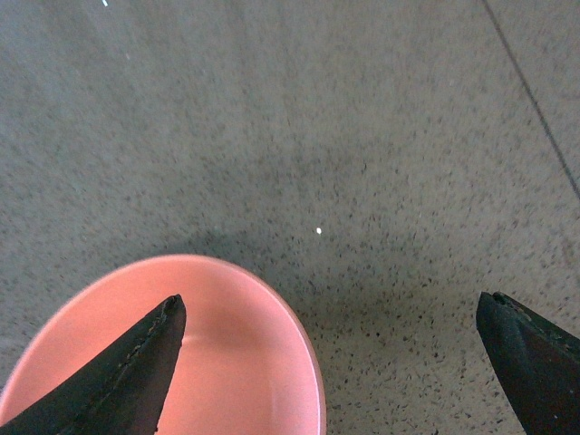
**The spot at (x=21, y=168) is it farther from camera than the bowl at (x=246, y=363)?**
yes

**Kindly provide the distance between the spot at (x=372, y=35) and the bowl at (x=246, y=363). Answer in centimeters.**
29.0 centimeters

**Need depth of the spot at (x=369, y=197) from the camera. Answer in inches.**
9.7 inches

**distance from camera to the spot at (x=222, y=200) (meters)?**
0.258 meters

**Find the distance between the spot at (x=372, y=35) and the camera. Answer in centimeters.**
32.0 centimeters

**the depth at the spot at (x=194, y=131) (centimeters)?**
29.2 centimeters

